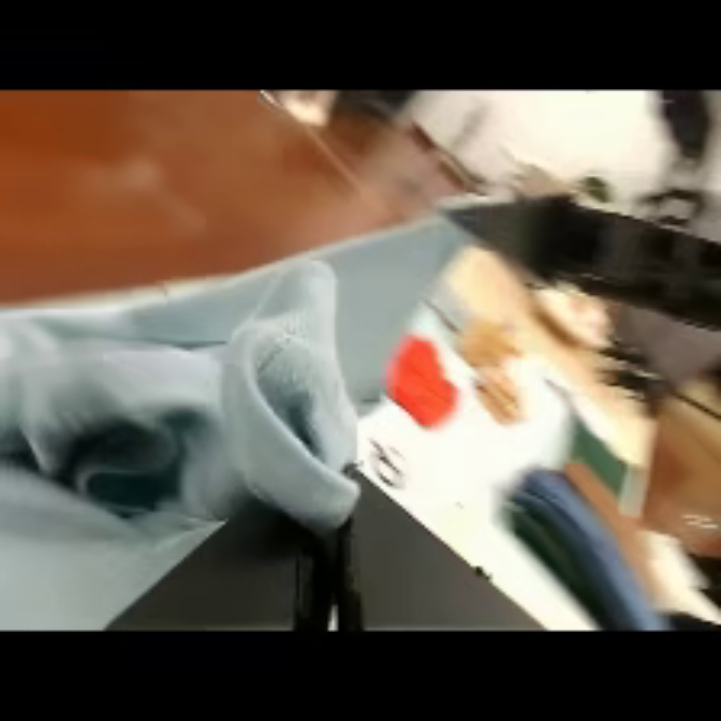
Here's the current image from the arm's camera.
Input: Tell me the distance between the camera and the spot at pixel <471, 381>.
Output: about 1.60 meters
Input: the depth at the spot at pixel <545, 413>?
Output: about 1.79 meters
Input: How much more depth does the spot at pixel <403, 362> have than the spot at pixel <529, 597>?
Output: about 0.28 meters
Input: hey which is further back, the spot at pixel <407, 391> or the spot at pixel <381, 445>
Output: the spot at pixel <407, 391>
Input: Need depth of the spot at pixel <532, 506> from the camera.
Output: about 1.33 meters
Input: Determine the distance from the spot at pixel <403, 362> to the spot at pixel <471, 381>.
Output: about 0.23 meters
